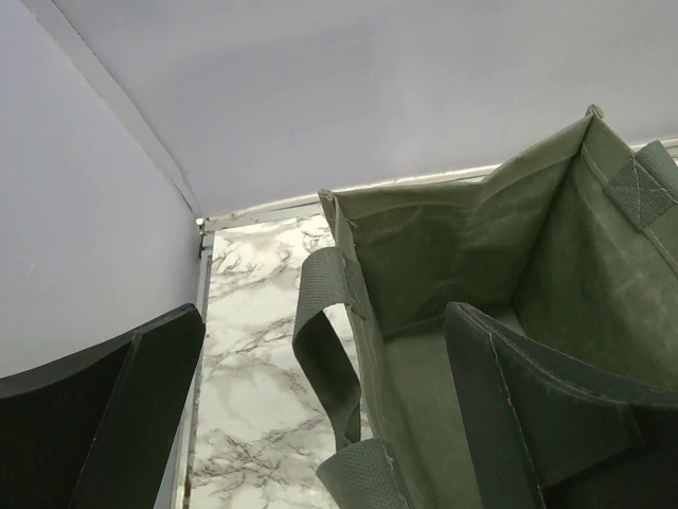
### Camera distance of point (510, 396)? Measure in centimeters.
About 9.4 cm

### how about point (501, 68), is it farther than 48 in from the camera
No

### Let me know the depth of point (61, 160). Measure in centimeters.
About 42.4 cm

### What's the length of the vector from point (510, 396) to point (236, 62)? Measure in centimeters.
About 50.7 cm

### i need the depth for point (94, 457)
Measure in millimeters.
About 84 mm

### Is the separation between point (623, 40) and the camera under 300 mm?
No

